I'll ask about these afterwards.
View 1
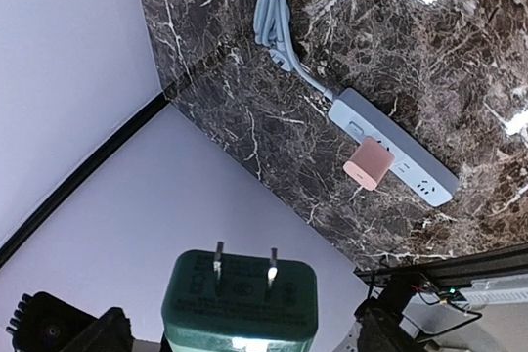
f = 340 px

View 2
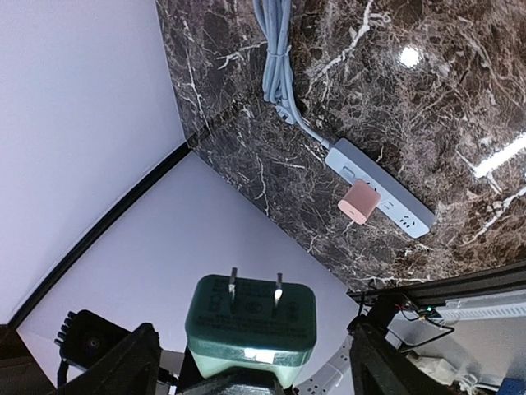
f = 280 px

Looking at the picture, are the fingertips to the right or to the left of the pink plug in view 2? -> left
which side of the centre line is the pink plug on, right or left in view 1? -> right
